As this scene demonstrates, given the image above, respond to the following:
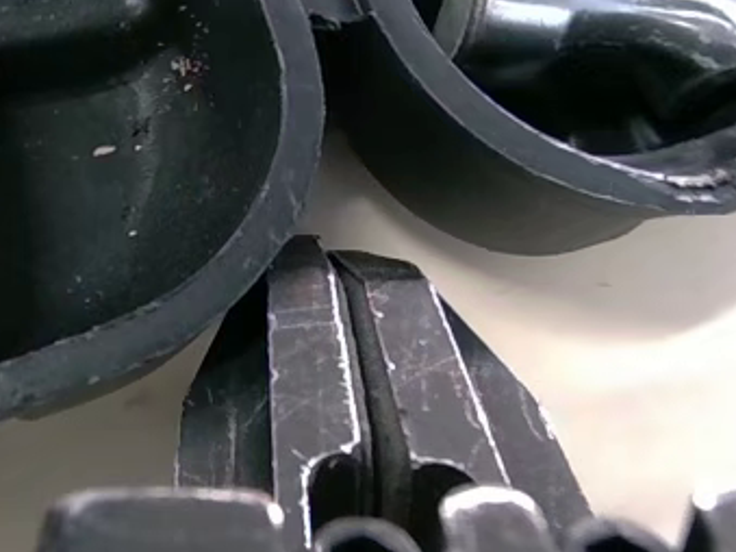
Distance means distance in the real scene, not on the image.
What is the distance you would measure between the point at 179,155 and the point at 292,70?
22mm

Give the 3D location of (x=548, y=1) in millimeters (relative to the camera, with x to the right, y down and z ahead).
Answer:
(22, -34, 108)

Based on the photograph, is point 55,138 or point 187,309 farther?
point 55,138

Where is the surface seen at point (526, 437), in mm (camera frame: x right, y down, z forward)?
(12, 12, 69)

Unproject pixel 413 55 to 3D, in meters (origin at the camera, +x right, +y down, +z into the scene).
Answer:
(0.005, -0.024, 0.093)

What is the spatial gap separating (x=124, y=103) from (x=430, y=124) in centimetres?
3.8

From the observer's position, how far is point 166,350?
73 mm

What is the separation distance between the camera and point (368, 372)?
73 millimetres

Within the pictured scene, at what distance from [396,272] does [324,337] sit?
0.016m

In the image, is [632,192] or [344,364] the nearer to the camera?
[344,364]

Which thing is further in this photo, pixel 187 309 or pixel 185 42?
pixel 185 42

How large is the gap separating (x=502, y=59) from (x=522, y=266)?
1.19 inches

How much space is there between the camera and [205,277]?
0.075 meters

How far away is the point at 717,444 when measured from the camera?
0.123 m

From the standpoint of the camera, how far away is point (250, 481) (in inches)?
2.45

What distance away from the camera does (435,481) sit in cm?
6.4

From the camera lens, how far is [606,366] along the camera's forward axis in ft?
0.405

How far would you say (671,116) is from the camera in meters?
0.120

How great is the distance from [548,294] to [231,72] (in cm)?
5.6

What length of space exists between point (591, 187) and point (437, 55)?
0.072ft

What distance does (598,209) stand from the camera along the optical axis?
9.7 centimetres
